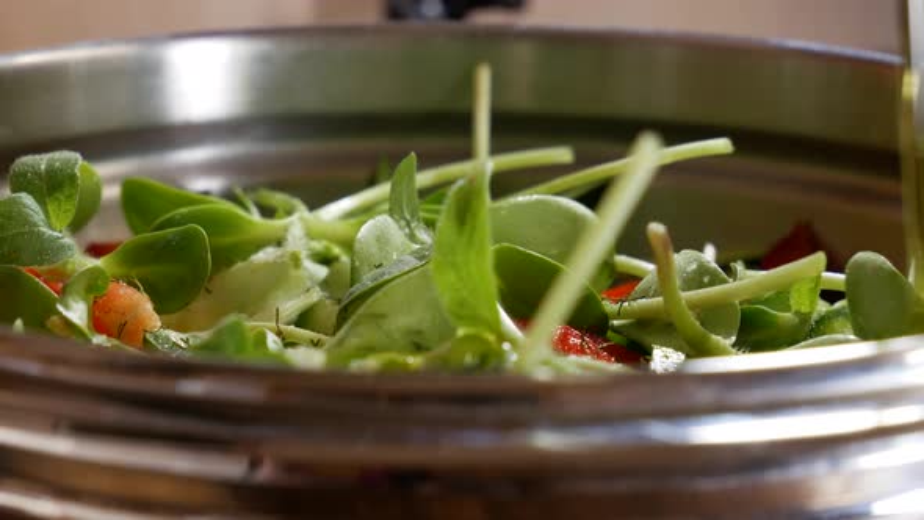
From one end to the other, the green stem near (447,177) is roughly 5 centimetres.
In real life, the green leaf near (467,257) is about 2 centimetres long.
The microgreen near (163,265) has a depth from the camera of 35 centimetres.
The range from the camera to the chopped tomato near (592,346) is 33 centimetres.
